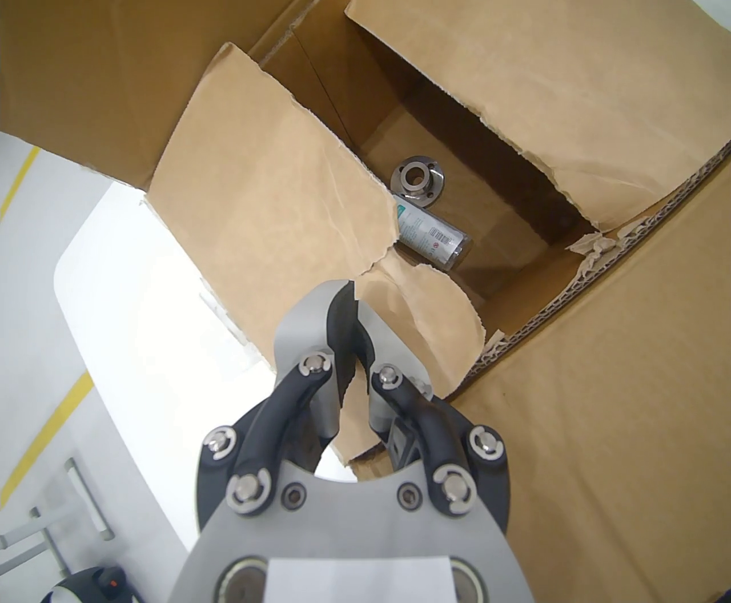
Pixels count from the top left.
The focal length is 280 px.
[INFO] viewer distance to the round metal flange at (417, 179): 28.8 cm
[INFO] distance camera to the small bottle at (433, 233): 25.2 cm
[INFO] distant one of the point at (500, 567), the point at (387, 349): The point at (387, 349)
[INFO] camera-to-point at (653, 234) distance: 11.8 cm
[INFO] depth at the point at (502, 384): 12.9 cm
